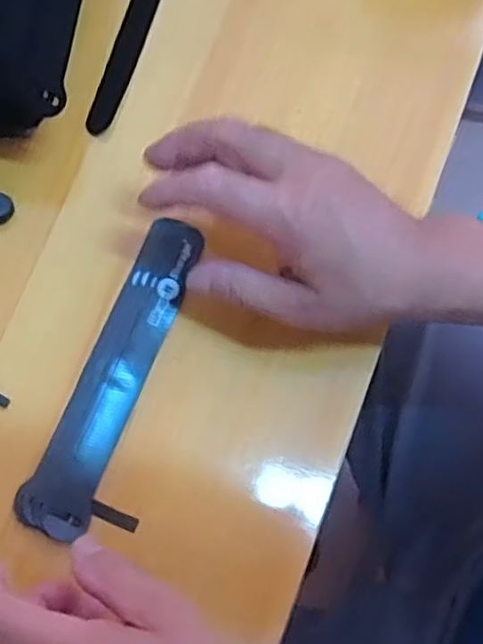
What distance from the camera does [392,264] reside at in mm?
345

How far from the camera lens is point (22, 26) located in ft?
1.234

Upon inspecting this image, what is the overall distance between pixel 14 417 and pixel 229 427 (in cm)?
54.2

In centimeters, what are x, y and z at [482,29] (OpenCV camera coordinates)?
(17.1, -21.2, 55.5)

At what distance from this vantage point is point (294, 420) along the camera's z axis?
0.916 meters

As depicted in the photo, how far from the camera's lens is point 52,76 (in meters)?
0.383

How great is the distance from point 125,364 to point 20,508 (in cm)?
10.4

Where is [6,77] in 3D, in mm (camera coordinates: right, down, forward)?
(-131, -132, 364)

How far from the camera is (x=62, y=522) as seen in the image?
0.348 m

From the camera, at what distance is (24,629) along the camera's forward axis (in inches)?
10.04

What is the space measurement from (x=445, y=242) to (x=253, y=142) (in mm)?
109

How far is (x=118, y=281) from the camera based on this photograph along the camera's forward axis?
403 mm

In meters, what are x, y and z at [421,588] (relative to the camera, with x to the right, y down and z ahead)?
(0.128, 0.198, 0.492)

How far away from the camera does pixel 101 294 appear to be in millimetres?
402

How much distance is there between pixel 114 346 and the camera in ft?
1.292
